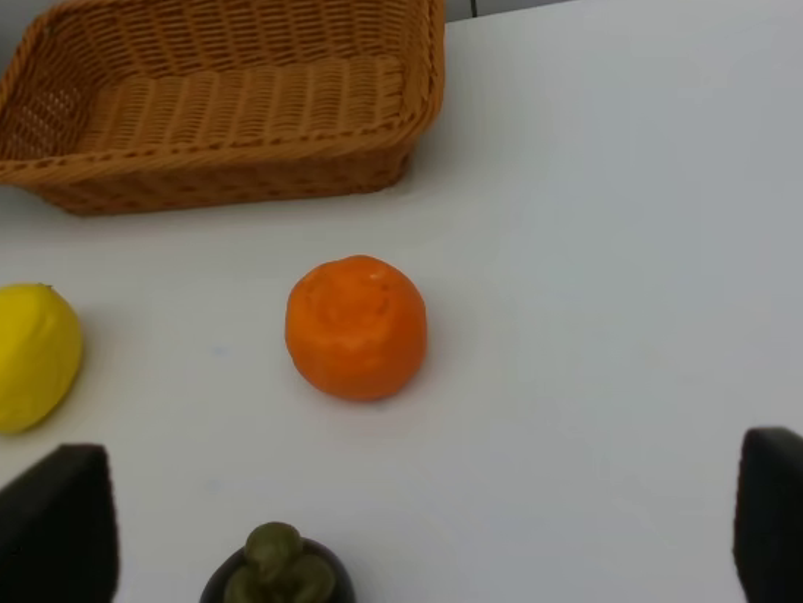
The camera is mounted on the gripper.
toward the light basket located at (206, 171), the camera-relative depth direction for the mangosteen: farther
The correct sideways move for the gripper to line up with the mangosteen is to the left.
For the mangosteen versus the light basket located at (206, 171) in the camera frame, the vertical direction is down.
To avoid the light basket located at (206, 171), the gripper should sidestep right.
